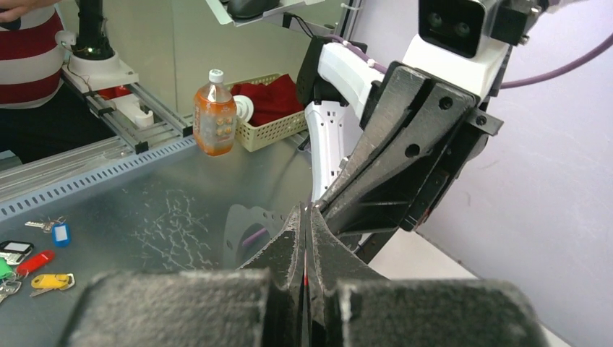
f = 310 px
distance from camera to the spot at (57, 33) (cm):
75.8
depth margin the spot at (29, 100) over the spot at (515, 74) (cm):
19.3
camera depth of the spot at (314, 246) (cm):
9.3
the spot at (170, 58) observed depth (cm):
160.6
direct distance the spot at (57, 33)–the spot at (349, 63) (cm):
77.4
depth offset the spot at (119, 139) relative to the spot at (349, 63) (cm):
29.8
